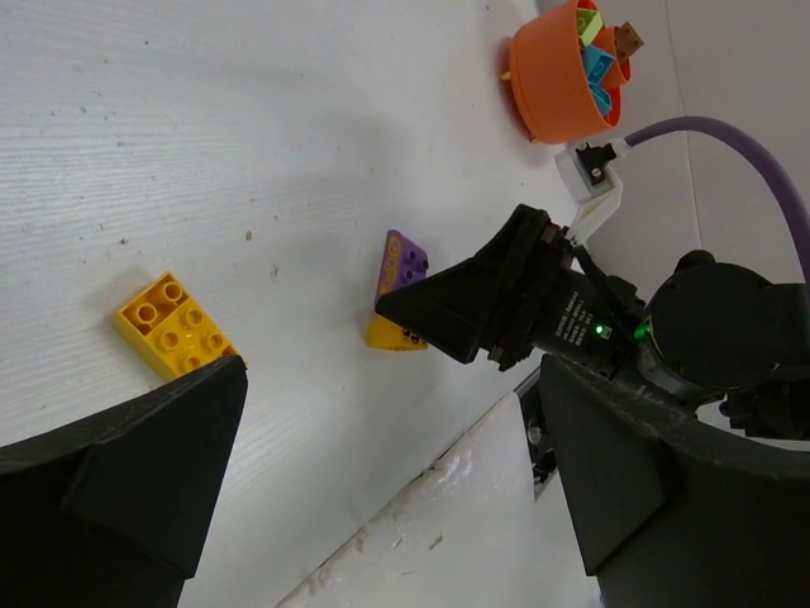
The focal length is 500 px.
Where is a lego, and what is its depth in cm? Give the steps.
Location: (165, 323)
Edge pixels: (144, 360), (202, 311)
Span in pixels = sqrt((202 - 144)^2 + (360 - 311)^2) = 76 px
Real span: about 3.5 cm
Distance from the camera = focal length * real span / span in pixels = 500 * 3.5 / 76 = 23.0 cm
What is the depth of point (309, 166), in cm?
33.4
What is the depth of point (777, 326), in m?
0.211
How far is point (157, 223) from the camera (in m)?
0.251
